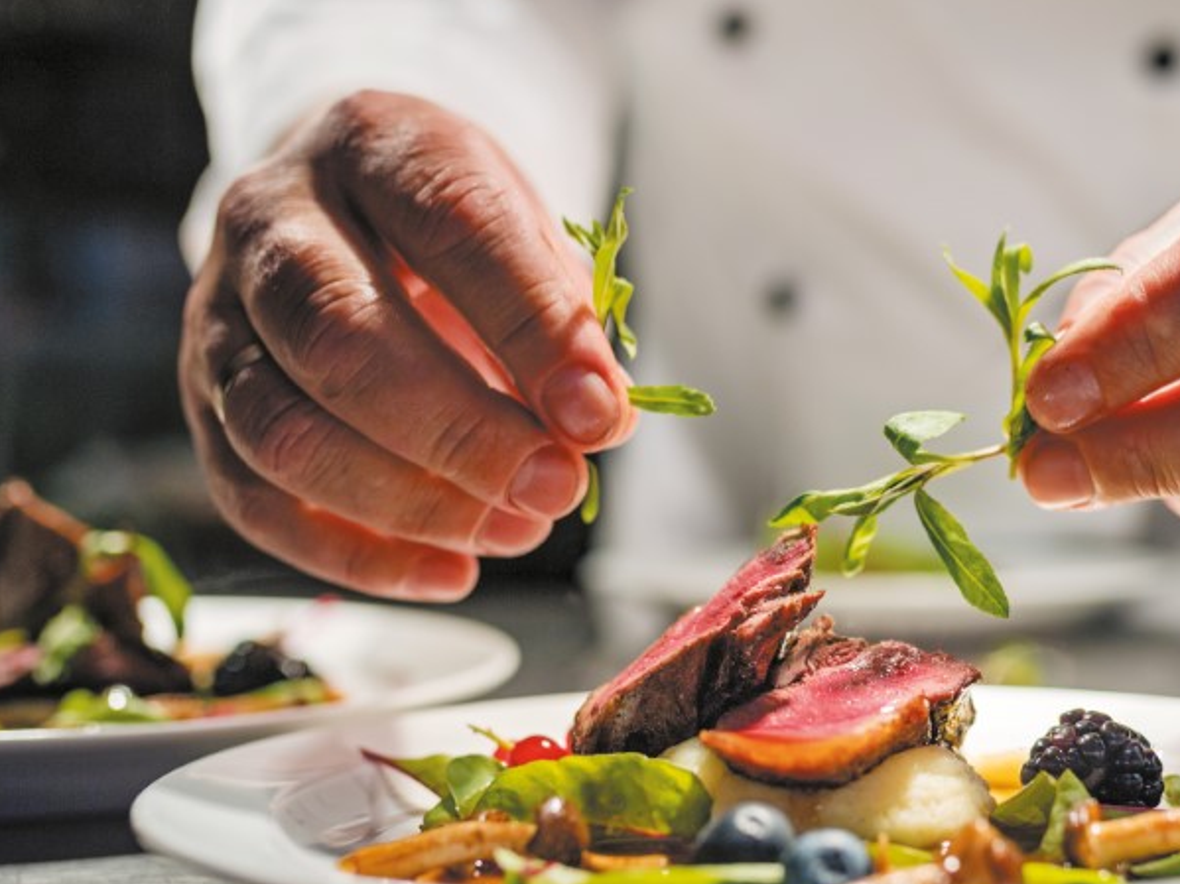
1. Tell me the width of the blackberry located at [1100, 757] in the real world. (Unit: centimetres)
Roughly 1.8 cm.
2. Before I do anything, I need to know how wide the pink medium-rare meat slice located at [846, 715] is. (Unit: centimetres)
Roughly 3.1 cm.
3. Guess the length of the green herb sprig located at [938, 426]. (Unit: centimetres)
Roughly 8.6 cm.
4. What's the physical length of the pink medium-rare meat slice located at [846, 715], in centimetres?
Roughly 6.3 cm.
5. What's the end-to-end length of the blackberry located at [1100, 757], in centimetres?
Roughly 3.0 cm.
